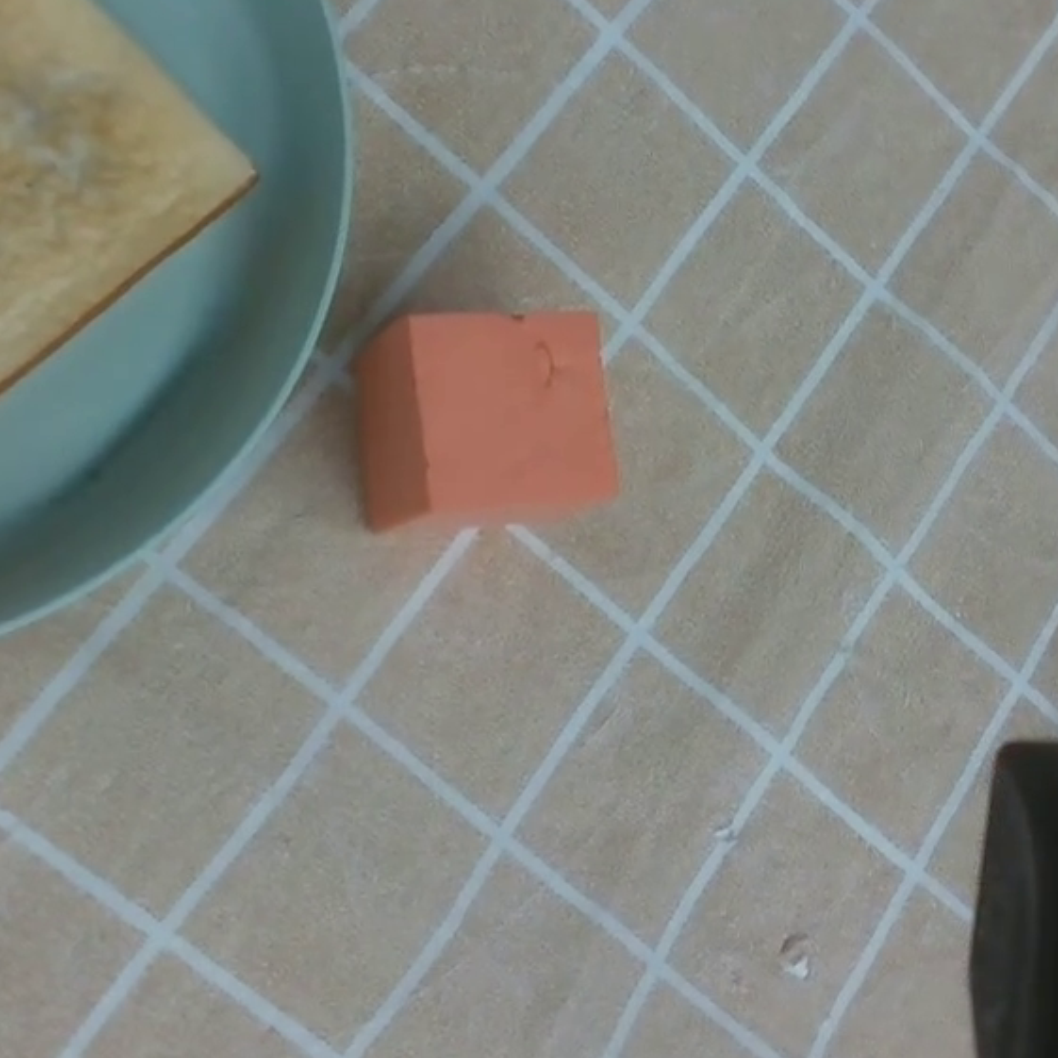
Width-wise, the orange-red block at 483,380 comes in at 5 centimeters.
